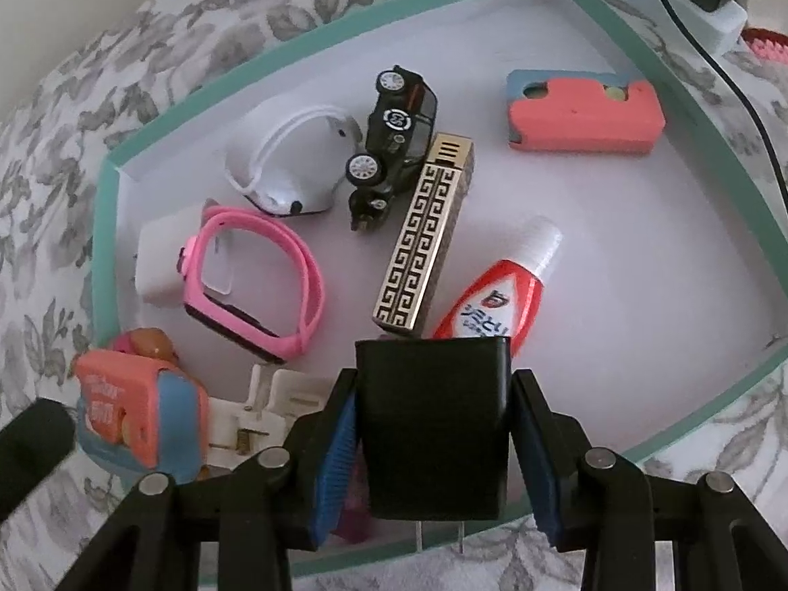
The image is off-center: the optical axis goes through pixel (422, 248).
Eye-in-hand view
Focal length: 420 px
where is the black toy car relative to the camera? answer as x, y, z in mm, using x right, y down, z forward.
-14, -51, 154

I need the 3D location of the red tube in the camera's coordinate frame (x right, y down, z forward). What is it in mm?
24, 8, 139

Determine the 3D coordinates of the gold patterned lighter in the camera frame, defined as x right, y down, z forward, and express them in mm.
-1, -10, 148

